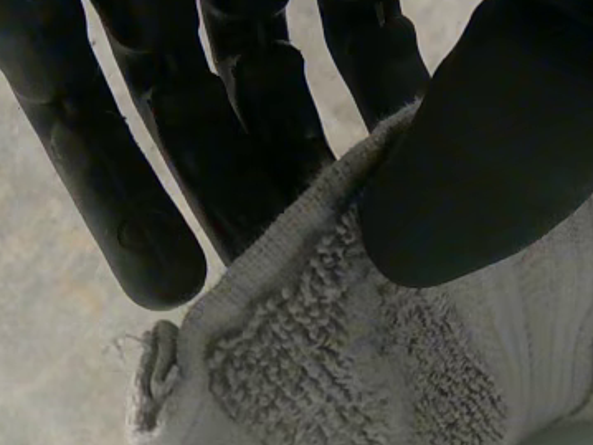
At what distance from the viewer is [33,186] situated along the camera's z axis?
637mm

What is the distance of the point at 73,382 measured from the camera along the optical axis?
25.71 inches

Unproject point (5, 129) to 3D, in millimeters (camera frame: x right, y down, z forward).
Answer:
(-268, -84, 629)

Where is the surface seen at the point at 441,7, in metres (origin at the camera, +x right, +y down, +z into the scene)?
(0.163, -0.238, 0.746)

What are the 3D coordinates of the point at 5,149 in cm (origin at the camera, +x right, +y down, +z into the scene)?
(-26.9, -6.6, 62.9)

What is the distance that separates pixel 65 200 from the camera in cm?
64.6

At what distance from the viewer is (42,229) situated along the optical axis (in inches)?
25.22

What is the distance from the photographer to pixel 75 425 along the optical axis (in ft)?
2.148

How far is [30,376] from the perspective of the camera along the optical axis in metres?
0.642

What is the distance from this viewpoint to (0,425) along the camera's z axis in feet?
2.085

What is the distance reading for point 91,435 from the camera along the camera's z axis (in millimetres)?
659

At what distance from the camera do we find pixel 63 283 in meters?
0.648
